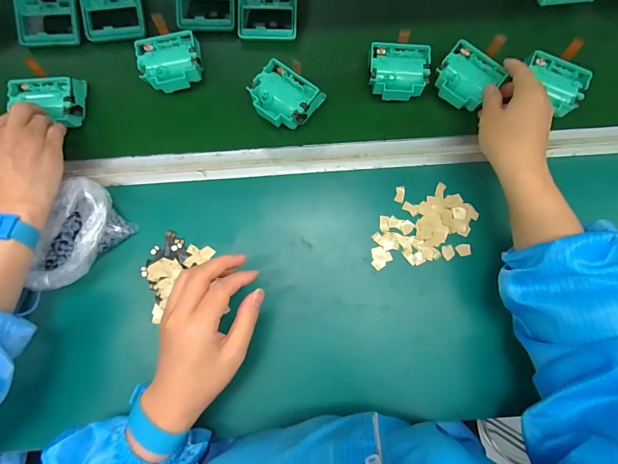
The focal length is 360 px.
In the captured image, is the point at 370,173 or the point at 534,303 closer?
the point at 534,303

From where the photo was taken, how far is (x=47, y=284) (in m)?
0.387

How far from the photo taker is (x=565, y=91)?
424 mm

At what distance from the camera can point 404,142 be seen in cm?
45.6

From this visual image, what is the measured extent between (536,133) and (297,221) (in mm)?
271

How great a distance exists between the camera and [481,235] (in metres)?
0.429

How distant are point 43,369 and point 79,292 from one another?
9.4 centimetres

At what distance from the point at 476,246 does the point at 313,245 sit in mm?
197

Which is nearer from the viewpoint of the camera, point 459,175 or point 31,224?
point 31,224

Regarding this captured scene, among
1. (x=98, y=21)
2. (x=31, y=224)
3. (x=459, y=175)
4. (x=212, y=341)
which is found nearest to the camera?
(x=212, y=341)

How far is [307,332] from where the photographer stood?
42.8 cm

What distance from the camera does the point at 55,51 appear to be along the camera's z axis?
1.683ft

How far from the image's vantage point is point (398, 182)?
1.475 ft

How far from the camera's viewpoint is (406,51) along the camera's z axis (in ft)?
1.455

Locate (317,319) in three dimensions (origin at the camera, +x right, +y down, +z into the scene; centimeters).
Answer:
(1.1, 10.6, 42.8)

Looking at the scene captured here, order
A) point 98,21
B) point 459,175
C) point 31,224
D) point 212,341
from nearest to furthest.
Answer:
point 212,341 < point 31,224 < point 459,175 < point 98,21

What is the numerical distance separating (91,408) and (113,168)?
0.970 ft

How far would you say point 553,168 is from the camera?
1.586 ft

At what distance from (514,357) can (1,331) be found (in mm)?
520

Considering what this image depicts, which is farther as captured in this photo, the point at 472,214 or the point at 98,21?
the point at 98,21

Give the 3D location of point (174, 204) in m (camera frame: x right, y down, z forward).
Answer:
(-0.165, -0.035, 0.444)

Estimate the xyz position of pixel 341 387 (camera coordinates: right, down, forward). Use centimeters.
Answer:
(3.9, 18.0, 41.2)

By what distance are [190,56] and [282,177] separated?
7.62 inches
